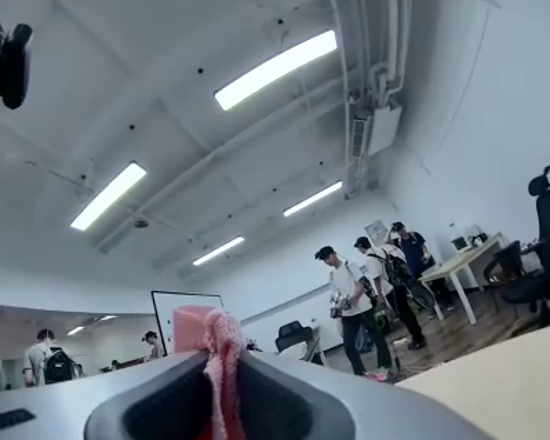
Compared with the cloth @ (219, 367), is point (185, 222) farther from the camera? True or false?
True.
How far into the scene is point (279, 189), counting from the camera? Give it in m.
Around 4.55 meters.
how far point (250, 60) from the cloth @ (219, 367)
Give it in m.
Around 3.05 meters.
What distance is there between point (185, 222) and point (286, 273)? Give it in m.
Around 2.61 meters.
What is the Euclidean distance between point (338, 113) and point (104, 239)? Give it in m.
Around 4.84 meters.
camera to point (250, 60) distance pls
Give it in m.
Around 2.32 meters.
